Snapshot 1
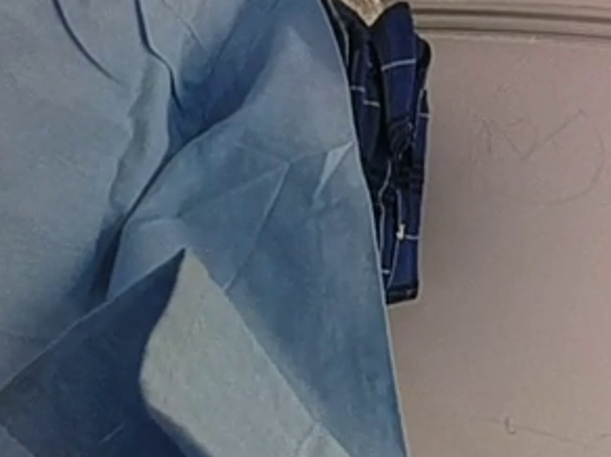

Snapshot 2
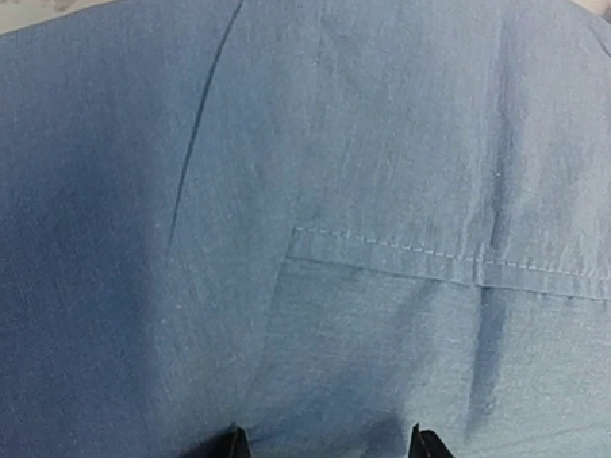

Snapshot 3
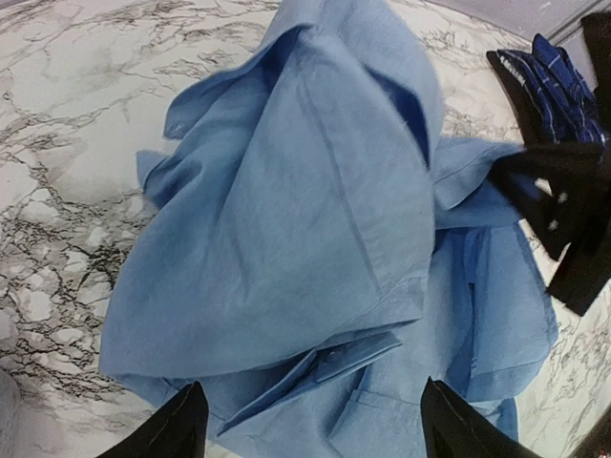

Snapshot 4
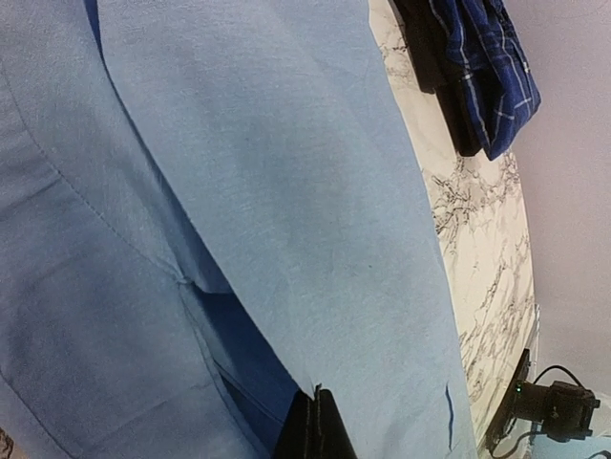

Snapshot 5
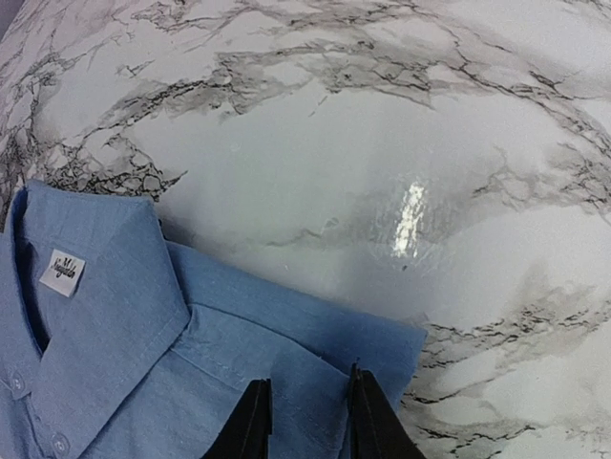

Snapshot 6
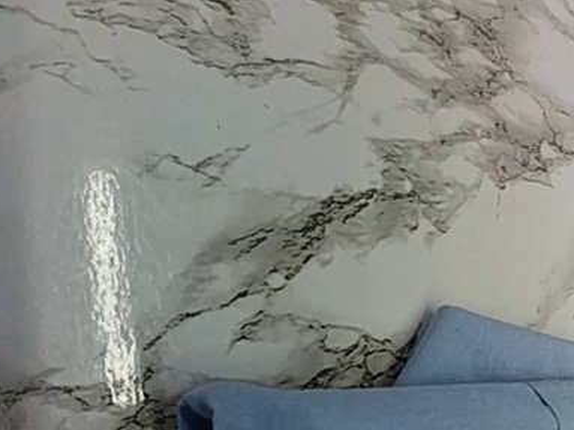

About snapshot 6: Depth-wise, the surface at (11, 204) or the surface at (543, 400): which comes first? Looks like the surface at (11, 204).
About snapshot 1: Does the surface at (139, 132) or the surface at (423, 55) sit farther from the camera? It's the surface at (423, 55).
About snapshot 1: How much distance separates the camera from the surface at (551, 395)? Looks like 27.4 inches.
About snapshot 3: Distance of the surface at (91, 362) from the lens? Its depth is about 6.7 inches.
